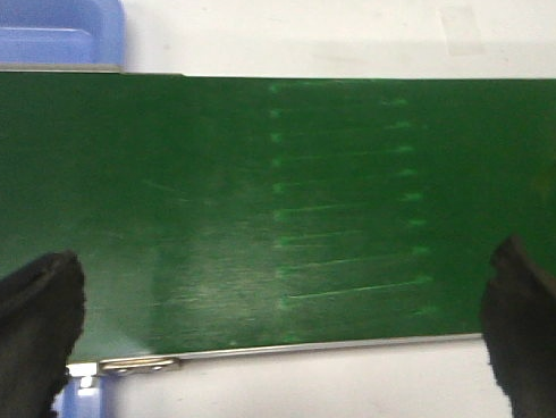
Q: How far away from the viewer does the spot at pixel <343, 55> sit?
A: roughly 0.401 meters
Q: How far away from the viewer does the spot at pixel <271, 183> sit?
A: roughly 0.296 meters
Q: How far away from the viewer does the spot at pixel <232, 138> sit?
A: roughly 0.300 meters
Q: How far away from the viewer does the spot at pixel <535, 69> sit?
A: roughly 0.416 meters
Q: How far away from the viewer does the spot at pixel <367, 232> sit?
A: roughly 0.294 meters
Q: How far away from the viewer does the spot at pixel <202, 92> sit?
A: roughly 0.306 meters
